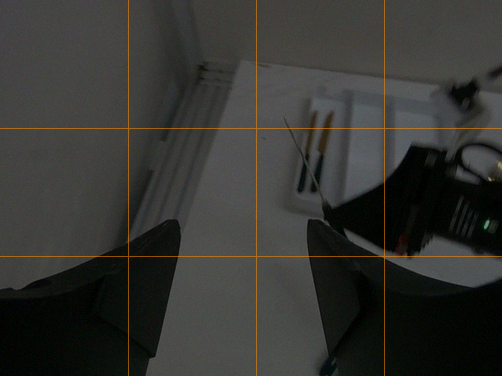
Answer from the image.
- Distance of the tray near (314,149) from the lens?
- Approx. 22.9 inches.
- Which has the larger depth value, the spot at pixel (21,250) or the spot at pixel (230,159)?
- The spot at pixel (230,159).
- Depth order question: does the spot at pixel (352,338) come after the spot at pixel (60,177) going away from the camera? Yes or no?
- No.
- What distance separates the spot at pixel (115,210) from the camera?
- Approx. 22.0 inches.
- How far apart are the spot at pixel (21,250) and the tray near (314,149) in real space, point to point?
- Approx. 18.6 inches.
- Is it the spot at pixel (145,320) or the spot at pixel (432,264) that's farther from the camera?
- The spot at pixel (432,264).
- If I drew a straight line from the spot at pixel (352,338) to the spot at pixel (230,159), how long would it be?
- Approx. 20.2 inches.
